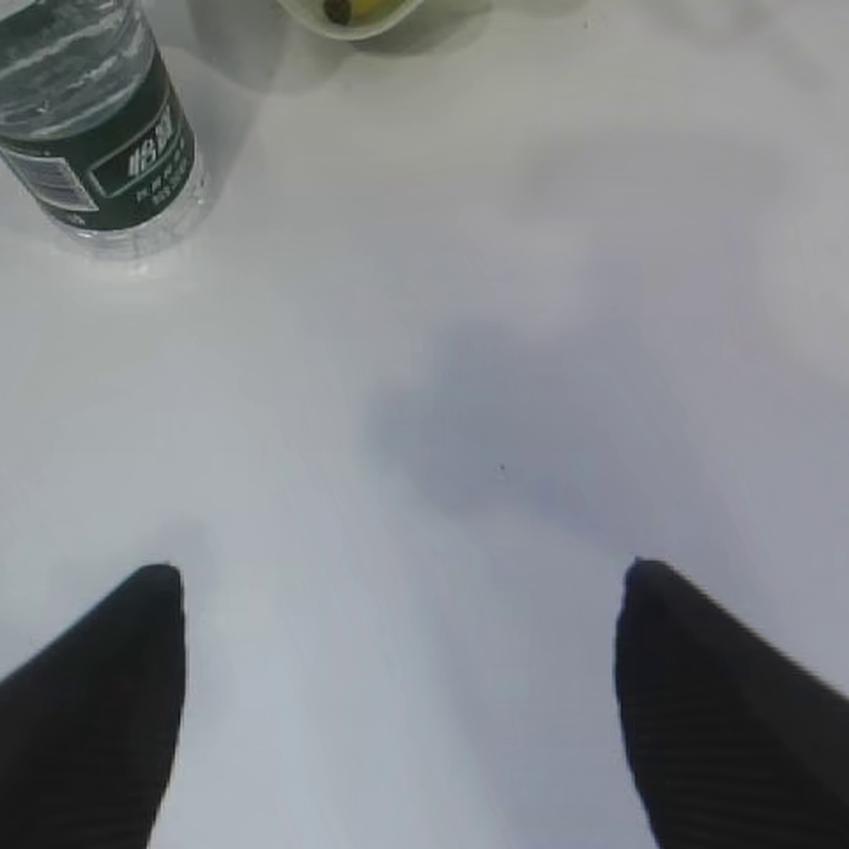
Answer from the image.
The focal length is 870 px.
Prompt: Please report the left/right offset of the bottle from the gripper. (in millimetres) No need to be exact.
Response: left by 87 mm

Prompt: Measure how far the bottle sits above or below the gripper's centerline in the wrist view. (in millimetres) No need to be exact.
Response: up by 68 mm

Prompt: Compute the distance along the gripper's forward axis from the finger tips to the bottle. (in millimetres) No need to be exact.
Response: about 140 mm

